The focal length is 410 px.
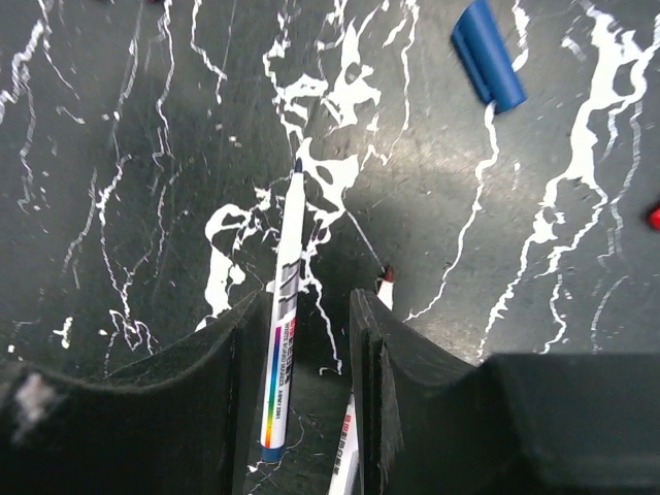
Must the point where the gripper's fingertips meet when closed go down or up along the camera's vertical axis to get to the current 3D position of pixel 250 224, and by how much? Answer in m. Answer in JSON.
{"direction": "up", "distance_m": 0.029}

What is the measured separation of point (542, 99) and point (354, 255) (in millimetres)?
98

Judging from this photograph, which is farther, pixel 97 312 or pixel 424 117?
pixel 97 312

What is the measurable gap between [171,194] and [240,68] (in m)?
0.062

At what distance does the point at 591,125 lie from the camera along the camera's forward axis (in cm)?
16.0

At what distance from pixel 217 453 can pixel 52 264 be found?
6.33 inches

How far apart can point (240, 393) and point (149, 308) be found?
0.109m

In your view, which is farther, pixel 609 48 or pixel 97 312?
pixel 97 312

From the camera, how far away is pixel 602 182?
0.532 feet

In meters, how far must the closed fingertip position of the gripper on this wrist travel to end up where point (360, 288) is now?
0.035

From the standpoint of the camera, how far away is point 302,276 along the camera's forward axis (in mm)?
180

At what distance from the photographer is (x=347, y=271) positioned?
17.7 centimetres

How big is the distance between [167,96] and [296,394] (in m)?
0.145

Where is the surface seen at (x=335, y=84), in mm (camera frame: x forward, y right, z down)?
(168, 2, -69)

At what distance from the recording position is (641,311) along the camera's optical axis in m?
0.167

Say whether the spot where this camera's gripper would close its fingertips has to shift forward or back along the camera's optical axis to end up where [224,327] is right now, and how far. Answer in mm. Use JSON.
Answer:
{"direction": "back", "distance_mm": 47}

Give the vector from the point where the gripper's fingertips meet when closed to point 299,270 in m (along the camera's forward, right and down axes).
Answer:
(0.025, -0.005, -0.008)

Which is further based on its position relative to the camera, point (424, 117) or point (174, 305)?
point (174, 305)

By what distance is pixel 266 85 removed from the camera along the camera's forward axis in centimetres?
17.1

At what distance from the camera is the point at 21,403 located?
1.27 inches

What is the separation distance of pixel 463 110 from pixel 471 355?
0.339ft

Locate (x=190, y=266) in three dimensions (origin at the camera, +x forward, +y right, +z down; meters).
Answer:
(0.184, -0.064, 0.007)

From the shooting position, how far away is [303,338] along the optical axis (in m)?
0.183

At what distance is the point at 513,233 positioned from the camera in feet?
0.551

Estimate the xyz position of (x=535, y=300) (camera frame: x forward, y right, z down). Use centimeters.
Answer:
(17.0, 8.7, 2.1)
